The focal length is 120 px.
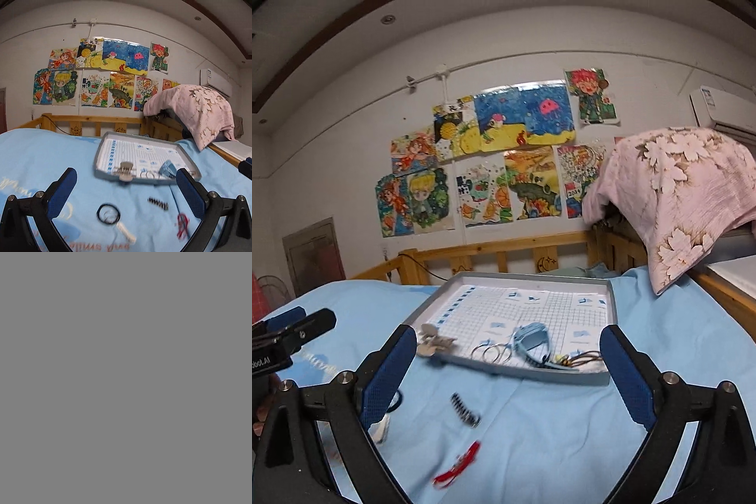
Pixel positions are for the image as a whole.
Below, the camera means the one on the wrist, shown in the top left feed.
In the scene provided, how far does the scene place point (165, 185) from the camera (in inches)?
12.29

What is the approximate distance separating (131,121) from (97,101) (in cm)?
39.8

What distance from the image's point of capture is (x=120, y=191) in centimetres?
27.9

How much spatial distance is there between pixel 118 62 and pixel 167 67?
57.3 centimetres

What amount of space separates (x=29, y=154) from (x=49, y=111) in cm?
97.1

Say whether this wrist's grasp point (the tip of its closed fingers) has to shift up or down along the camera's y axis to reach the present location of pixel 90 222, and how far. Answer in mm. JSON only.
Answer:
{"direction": "down", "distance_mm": 148}

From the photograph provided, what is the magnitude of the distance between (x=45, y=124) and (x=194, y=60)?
1966 mm

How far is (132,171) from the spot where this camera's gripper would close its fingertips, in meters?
0.245

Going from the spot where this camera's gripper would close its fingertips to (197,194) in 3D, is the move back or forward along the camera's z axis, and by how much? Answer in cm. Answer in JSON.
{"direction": "back", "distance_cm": 6.5}

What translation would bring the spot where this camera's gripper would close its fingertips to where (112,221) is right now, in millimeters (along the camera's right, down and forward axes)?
(-29, 153, 62)

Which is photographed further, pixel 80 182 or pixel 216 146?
pixel 216 146

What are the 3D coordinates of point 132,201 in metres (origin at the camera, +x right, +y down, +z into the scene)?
(0.015, 0.185, 0.254)

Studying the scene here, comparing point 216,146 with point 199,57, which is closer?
point 216,146

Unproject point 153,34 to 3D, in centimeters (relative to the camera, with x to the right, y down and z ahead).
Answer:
(31.9, -110.5, 109.5)

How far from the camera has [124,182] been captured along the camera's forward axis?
1.015ft

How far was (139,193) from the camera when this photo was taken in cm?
27.7

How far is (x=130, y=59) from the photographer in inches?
44.13

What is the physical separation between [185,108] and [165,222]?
0.608 metres

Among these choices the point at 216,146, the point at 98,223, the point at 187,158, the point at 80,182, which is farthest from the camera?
the point at 216,146

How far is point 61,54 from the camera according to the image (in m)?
0.933

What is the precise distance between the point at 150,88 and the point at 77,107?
2.608ft

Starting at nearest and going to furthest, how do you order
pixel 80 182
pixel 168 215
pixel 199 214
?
1. pixel 199 214
2. pixel 168 215
3. pixel 80 182

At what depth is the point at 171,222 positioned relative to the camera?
18.3 centimetres

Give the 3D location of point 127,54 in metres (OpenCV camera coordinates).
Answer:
(0.018, -0.758, 1.099)

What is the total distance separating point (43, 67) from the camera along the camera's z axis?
0.911m

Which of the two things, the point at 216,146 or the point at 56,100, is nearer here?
the point at 216,146

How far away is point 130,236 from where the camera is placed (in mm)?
154
